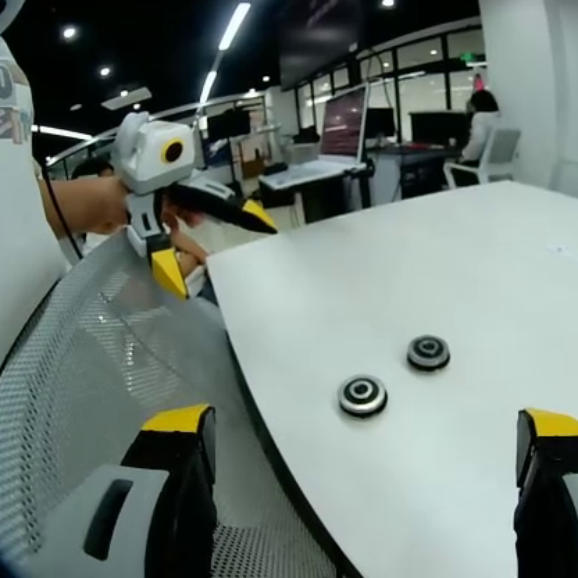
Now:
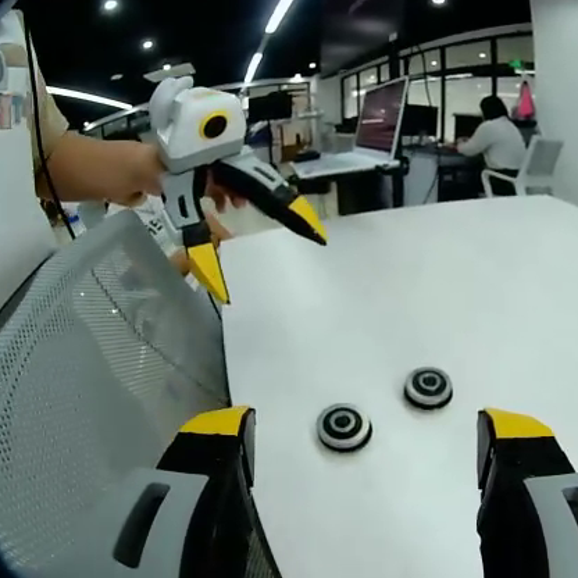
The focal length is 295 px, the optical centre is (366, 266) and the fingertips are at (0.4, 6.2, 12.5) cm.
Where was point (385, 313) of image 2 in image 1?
[375, 298]
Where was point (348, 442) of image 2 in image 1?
[368, 407]
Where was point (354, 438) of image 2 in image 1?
[373, 403]
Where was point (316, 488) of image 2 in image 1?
[344, 455]
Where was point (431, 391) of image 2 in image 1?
[431, 354]
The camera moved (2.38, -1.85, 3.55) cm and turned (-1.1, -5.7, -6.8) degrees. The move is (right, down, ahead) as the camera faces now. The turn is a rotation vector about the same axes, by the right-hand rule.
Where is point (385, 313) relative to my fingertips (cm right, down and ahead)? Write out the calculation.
Same point in image 1: (375, 298)
Lens distortion: small
Without the rotation = (375, 298) rotated by (1.1, 5.7, 6.8) degrees = (401, 295)
Parallax in y = 295 - 313 = -18 px
Pixels from centre = 295 - 266 = 29 px
Depth = (focal length * move down - pixels from centre * move ahead) / parallax = (295 * (-1.85) - 29 * 3.55) / (-18) = (-545.75 - 102.95) / (-18) = -648.7 / (-18) = 36.0 cm
Right of the camera = (x - centre x) * depth / focal length = (385 - 366) * 36.0 / 295 = 2.3 cm
Down from the camera = (y - centre y) * depth / focal length = (313 - 266) * 36.0 / 295 = 5.7 cm
Offset = (right, down, depth) - fingertips = (2.3, 5.7, 36.0) - (0.4, 6.2, 12.5) = (1.9, -0.5, 23.5) cm
Between the fingers? no
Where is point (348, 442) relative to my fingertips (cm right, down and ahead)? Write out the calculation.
Same point in image 1: (368, 407)
Lens distortion: too large to triangulate
Depth ~ 19.2 cm
Right of the camera ~ -1.4 cm
Down from the camera ~ 13.1 cm
Offset = (right, down, depth) - fingertips = (-1.4, 13.1, 19.2) - (0.4, 6.2, 12.5) = (-1.8, 6.9, 6.7) cm
Between the fingers? no
